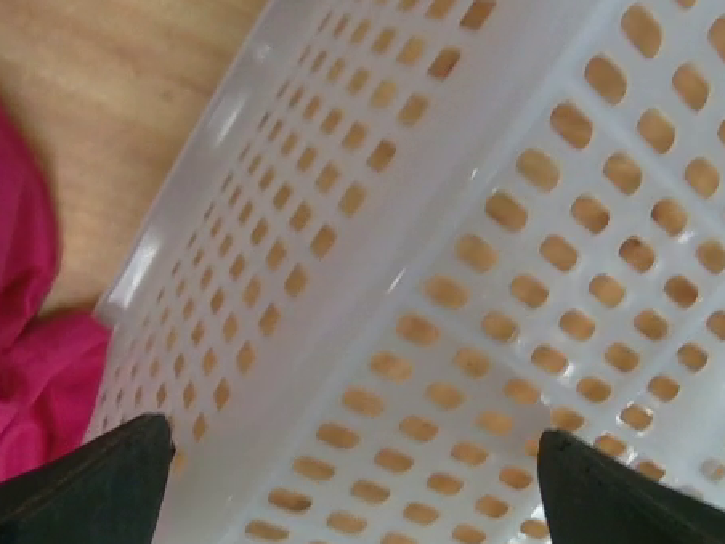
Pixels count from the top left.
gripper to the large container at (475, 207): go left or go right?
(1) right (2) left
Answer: 1
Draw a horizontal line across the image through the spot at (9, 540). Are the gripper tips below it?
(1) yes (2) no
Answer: 2
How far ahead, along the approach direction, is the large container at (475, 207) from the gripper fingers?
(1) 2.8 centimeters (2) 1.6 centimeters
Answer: 2
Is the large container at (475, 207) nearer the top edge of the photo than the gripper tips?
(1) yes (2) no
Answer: 1
